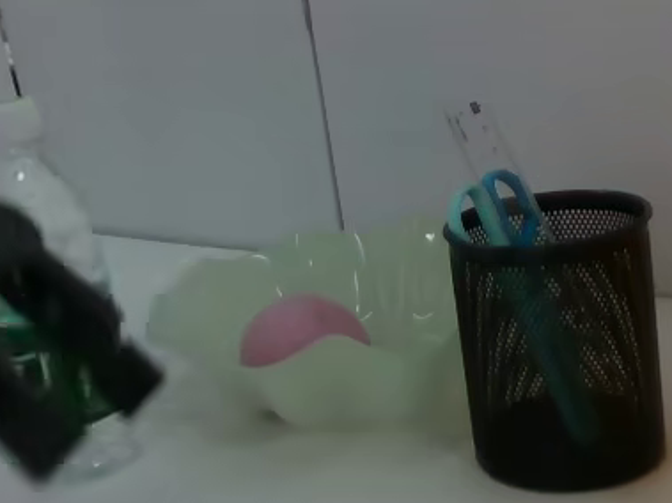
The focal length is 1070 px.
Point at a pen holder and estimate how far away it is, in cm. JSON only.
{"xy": [577, 291], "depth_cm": 40.8}
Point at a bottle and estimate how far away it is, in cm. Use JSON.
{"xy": [13, 176], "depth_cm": 47.9}
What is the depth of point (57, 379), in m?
0.492
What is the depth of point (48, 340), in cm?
45.1
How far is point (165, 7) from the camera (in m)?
0.842
